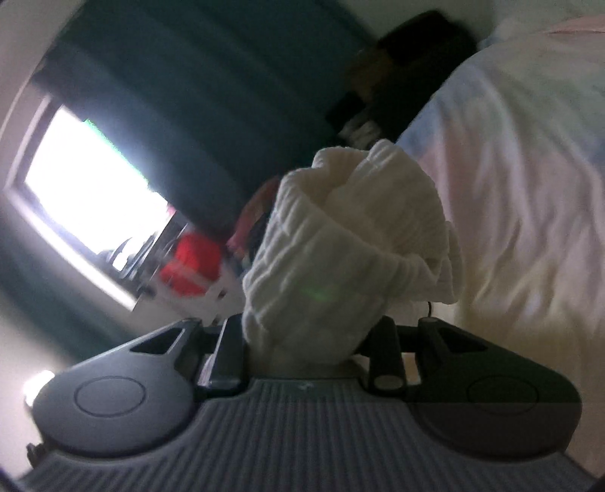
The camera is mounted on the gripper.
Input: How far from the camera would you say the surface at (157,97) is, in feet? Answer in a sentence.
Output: It's about 4.3 ft away.
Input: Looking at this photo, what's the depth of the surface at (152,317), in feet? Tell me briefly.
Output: Depth: 5.7 ft.
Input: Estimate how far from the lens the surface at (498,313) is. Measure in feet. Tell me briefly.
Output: Approximately 0.8 ft.
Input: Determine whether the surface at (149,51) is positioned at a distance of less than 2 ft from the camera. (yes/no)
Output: no
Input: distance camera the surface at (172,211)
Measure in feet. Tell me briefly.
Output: Around 5.1 ft.
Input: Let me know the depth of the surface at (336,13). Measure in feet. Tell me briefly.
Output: 4.4 ft.
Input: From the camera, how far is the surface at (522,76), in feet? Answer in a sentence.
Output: It's 1.1 ft away.
